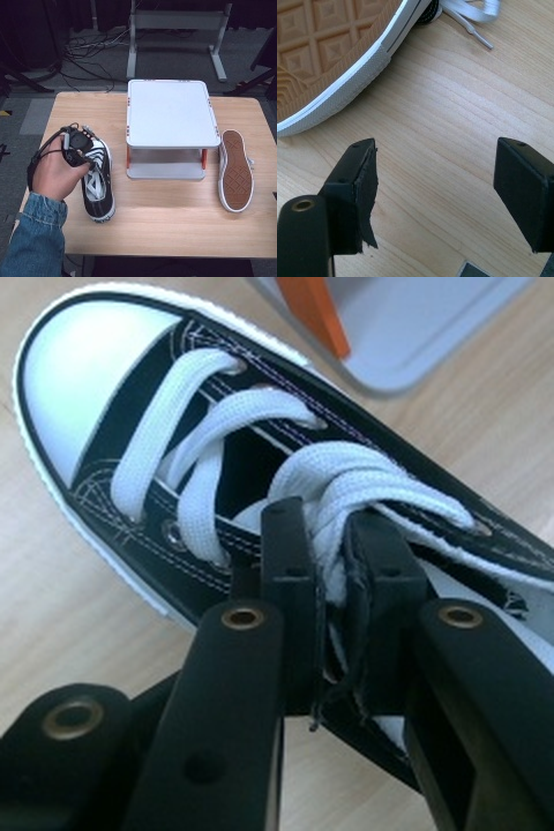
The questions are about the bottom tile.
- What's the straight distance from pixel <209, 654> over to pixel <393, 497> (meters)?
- 0.062 meters or so.
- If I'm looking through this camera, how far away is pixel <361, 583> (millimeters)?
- Depth: 90 millimeters.
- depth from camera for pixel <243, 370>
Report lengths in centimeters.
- Looks like 15.0 centimeters.
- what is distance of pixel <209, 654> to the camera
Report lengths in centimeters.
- It's about 7.1 centimeters away.
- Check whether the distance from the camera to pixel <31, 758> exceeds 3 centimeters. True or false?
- true
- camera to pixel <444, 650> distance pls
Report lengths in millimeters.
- About 70 millimeters.
